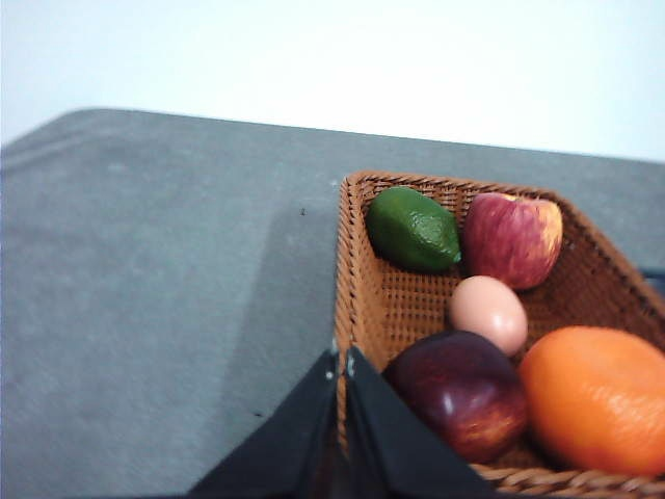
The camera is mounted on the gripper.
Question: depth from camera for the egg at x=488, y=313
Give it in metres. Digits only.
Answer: 0.282

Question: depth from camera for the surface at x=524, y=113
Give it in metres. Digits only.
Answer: 0.713

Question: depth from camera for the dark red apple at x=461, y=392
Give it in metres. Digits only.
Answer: 0.201

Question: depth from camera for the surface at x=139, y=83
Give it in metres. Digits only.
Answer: 0.676

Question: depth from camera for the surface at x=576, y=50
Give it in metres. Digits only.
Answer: 0.665

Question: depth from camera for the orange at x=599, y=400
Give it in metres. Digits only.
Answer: 0.207

